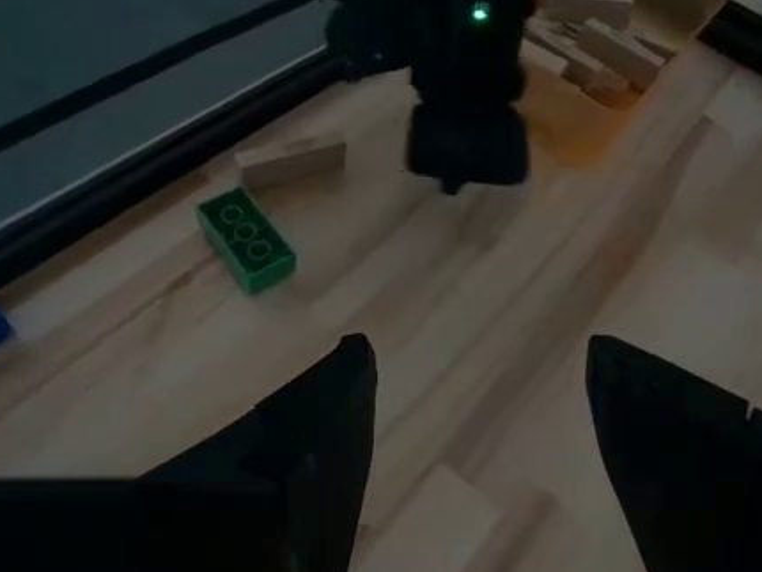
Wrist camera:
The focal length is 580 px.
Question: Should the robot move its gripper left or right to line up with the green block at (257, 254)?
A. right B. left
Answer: B

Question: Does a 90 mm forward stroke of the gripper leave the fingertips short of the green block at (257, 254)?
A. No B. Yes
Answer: B

